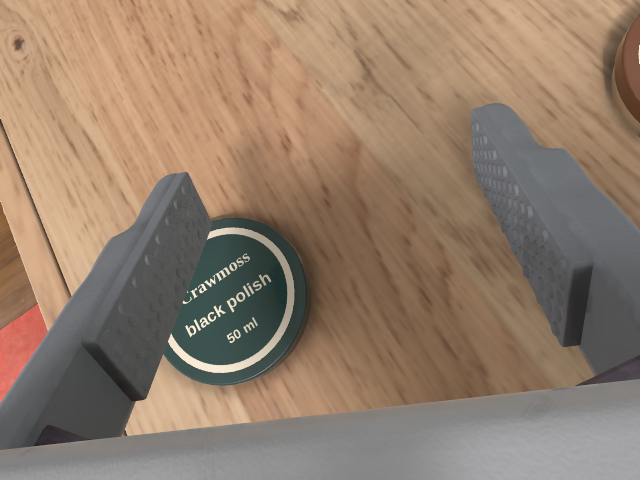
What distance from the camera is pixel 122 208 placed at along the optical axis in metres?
0.230

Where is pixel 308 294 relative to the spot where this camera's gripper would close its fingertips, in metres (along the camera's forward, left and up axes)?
(0.046, 0.008, -0.047)

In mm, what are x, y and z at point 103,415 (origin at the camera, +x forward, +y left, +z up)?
(92, 45, -36)

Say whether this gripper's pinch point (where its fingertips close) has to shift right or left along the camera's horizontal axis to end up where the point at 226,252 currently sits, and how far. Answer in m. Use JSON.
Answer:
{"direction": "left", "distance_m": 0.045}

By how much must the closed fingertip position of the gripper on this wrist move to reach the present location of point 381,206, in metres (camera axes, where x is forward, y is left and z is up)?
(0.055, -0.025, -0.008)

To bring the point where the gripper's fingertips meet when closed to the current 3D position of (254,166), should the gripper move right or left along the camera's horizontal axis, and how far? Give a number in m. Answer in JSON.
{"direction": "left", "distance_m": 0.036}

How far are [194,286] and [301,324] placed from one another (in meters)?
0.053

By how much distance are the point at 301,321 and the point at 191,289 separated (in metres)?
0.054

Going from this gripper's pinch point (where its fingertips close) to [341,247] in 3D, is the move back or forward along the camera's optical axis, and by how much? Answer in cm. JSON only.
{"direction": "forward", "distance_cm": 5.4}

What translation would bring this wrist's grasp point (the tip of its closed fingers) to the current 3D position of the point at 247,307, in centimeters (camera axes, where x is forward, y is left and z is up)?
(4.7, 3.4, -5.3)

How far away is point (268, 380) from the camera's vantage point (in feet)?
0.623

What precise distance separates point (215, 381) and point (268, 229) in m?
0.069

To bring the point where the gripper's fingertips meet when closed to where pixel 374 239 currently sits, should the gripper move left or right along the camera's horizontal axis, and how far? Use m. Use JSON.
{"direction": "right", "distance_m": 0.021}

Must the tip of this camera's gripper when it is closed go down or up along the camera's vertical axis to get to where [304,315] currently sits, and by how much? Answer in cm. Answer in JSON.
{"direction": "down", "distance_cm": 5.5}

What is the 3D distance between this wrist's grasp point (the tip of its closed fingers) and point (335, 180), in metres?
0.063

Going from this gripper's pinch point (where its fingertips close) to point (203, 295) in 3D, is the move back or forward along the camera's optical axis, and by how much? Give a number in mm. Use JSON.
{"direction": "forward", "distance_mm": 53}

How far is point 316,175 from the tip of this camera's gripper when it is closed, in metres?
0.067

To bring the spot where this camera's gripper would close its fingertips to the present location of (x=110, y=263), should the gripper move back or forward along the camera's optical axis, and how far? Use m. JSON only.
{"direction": "back", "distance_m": 0.036}

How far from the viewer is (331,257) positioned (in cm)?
19.8

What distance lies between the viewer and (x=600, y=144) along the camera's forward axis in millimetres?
185
